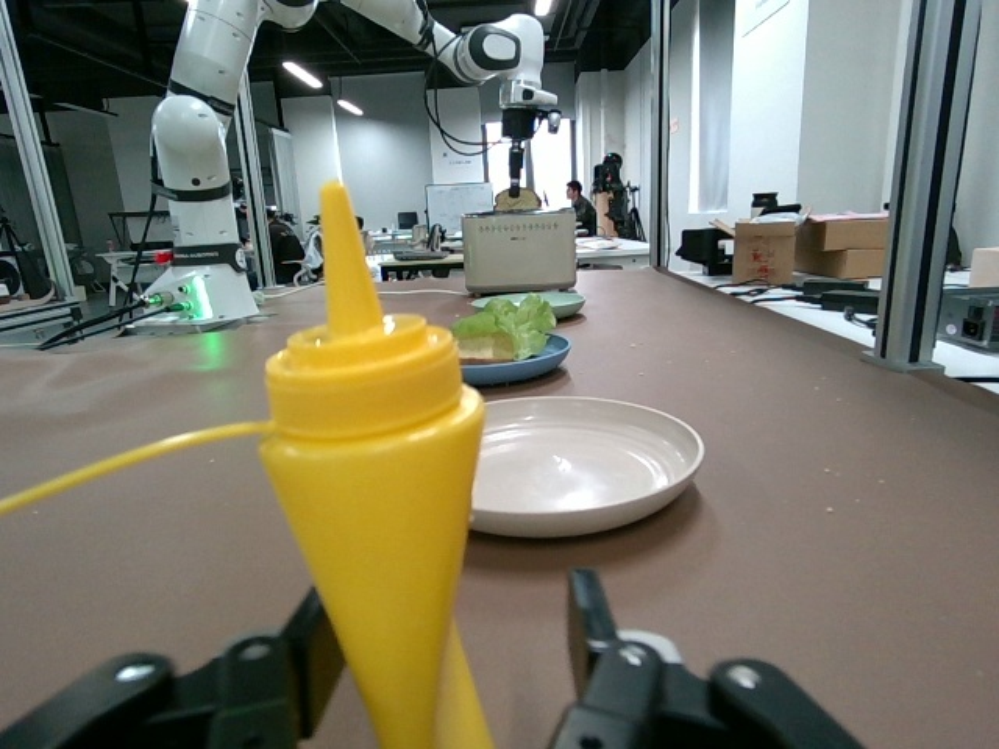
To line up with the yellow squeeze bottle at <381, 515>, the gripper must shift left.
